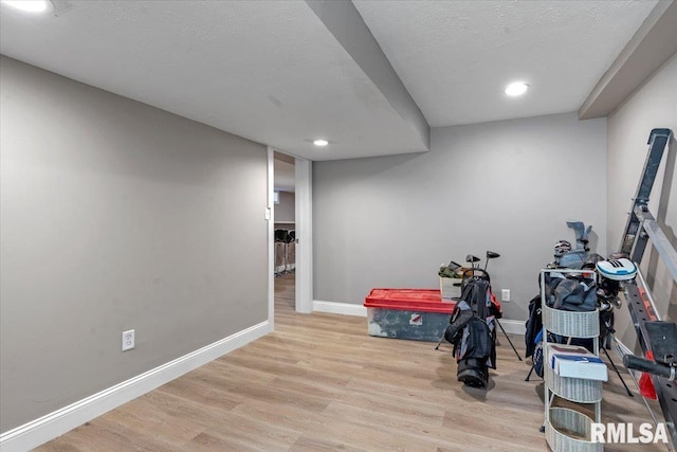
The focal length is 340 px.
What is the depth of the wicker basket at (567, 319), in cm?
182.1
